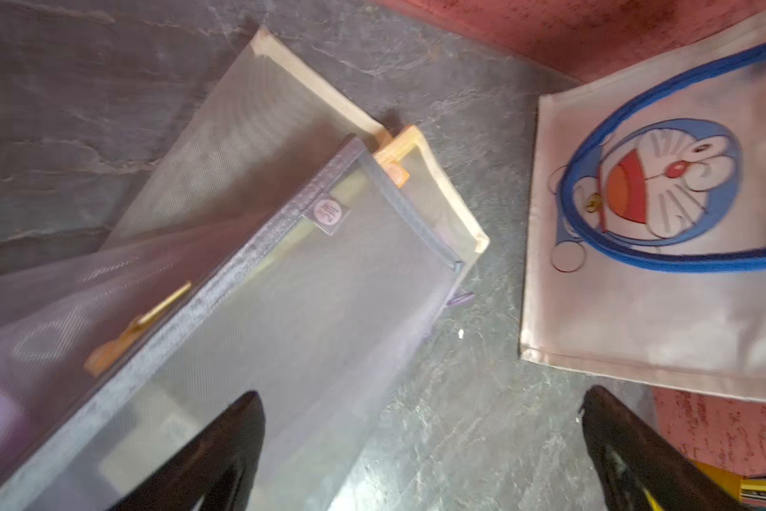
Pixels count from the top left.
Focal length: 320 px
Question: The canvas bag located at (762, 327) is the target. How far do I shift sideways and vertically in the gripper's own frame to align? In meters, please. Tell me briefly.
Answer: Move 0.228 meters right and 0.070 meters down.

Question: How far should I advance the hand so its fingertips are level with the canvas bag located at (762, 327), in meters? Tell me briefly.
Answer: Approximately 0.102 meters.

